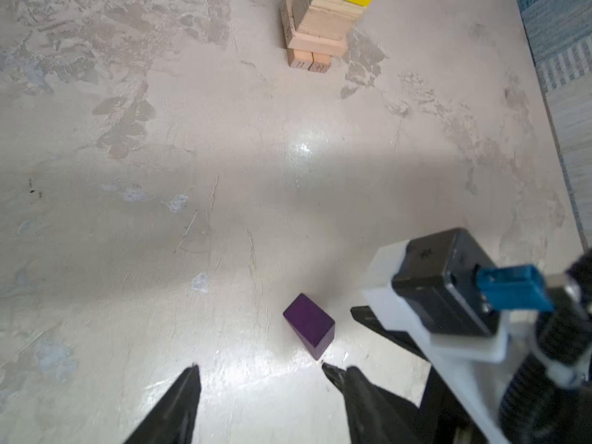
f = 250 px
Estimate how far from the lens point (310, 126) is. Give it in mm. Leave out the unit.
292
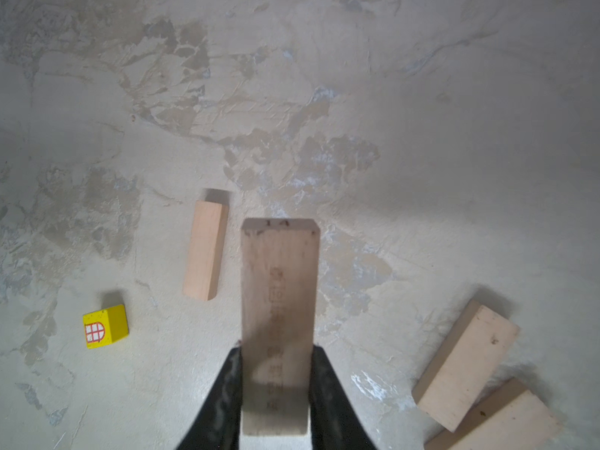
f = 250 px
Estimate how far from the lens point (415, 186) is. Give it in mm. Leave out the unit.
195
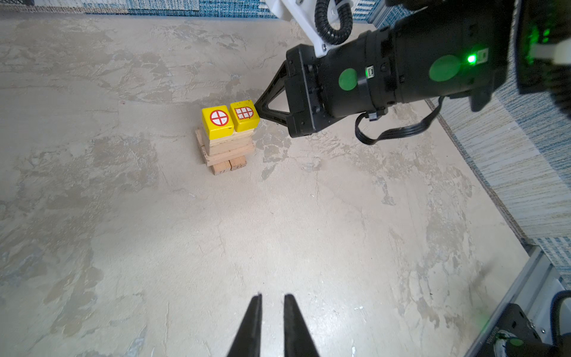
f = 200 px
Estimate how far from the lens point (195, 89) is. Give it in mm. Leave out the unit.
344
